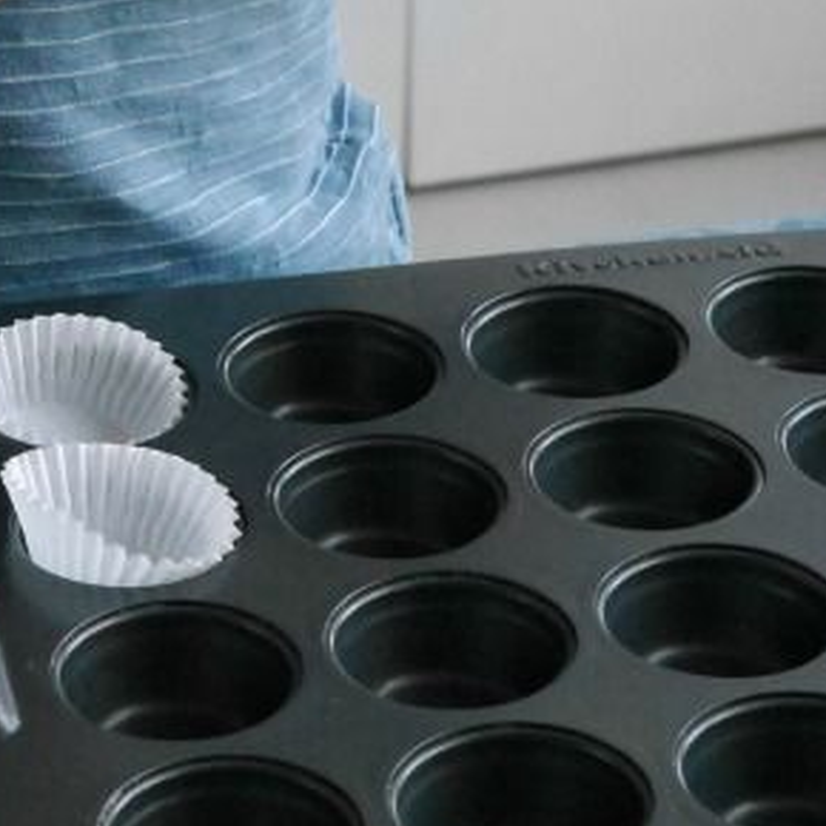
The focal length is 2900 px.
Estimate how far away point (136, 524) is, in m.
0.596
